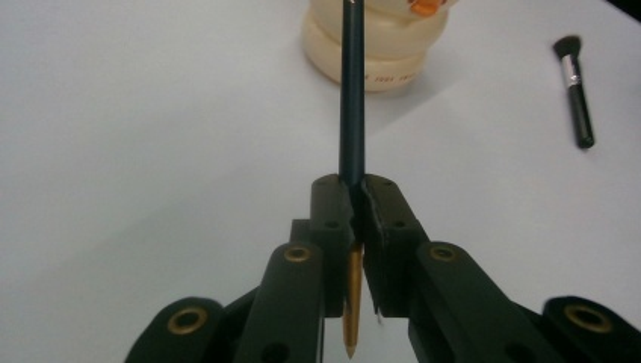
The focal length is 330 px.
nearer the camera, the surface at column 97, row 162 or the thin dark pencil-like stick located at column 351, row 97: thin dark pencil-like stick located at column 351, row 97
the surface at column 219, row 120 depth (from camera) (inches): 8.4
distance from camera to the surface at column 600, row 214 (inches): 9.6
farther object (the surface at column 94, row 283 | the surface at column 38, row 49): surface at column 38, row 49
lens-to-surface at column 112, row 24 distance (inches): 9.3
Distance (the surface at column 112, row 24, the thin dark pencil-like stick located at column 351, row 97) (inches): 9.2
camera range to the surface at column 428, row 186 (inches): 8.8
